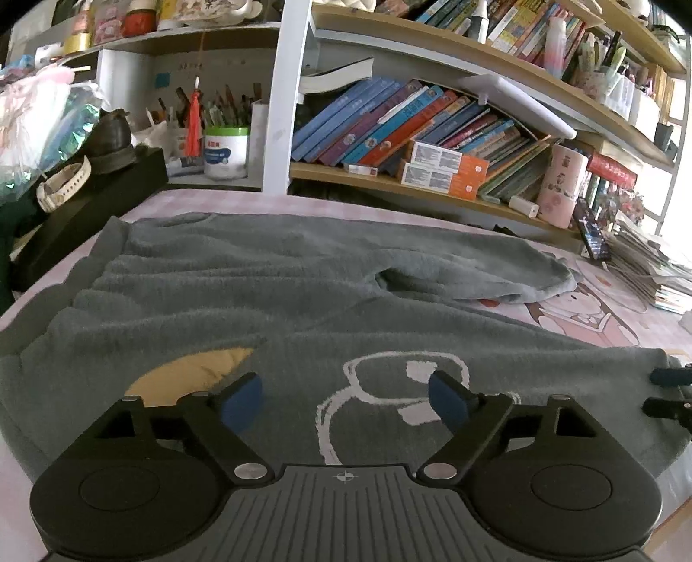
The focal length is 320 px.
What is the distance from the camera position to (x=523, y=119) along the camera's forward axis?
479 millimetres

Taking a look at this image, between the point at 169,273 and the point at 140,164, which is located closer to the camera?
the point at 169,273

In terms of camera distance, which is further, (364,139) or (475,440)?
(364,139)

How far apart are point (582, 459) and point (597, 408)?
19.3cm

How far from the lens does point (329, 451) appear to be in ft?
0.466

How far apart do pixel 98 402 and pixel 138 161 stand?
1.418ft

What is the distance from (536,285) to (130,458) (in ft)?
1.303

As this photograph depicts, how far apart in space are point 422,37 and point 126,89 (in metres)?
0.634

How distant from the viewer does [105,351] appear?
14.8 cm

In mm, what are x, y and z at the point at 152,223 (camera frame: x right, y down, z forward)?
(-191, -73, 270)

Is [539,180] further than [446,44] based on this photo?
Yes

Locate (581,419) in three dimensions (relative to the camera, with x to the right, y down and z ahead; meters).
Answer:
(0.067, 0.035, 0.070)

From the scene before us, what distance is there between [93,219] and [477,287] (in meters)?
0.452

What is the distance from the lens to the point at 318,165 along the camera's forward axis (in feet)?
1.787

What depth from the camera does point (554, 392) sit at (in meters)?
0.188

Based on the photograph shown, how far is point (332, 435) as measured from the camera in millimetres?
149

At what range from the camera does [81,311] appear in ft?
0.522

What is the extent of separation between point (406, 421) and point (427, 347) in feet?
0.213

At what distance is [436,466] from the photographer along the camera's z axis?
0.200ft

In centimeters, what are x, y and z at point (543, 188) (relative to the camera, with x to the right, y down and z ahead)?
(39.7, -22.2, 53.8)

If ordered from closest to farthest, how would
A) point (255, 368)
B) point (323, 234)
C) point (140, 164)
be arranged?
point (255, 368)
point (323, 234)
point (140, 164)

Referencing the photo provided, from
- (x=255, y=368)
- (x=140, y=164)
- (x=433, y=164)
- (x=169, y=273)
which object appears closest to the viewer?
(x=255, y=368)

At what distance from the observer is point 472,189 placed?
1.733 ft
